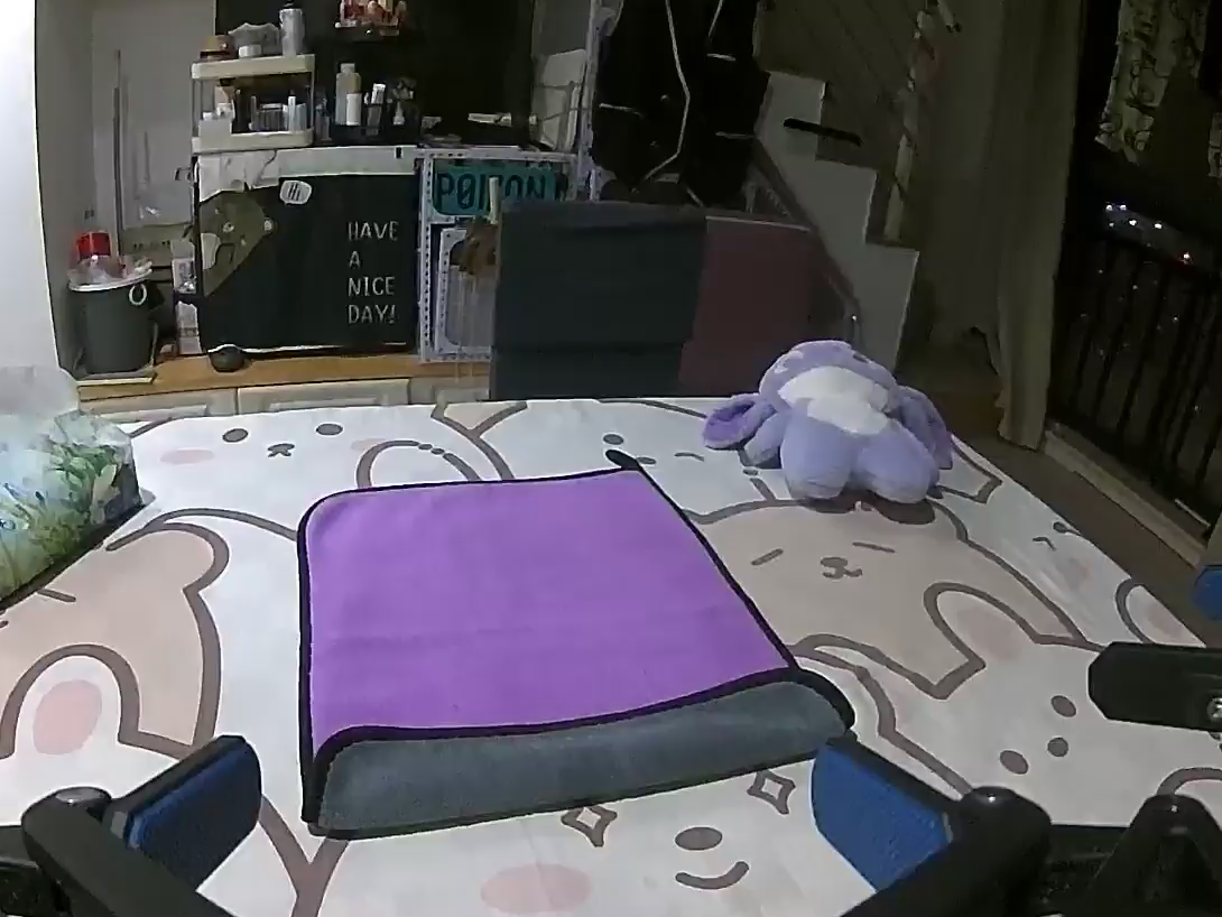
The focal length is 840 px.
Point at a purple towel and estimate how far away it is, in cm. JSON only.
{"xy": [526, 594], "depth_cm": 55.4}
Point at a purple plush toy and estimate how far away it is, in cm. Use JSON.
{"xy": [841, 422], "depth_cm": 69.6}
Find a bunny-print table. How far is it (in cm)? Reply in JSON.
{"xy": [112, 661], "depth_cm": 46.6}
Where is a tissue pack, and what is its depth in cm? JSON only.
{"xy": [16, 494], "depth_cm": 49.4}
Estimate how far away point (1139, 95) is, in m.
1.544
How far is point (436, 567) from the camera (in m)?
0.570
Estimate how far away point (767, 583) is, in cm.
59.4
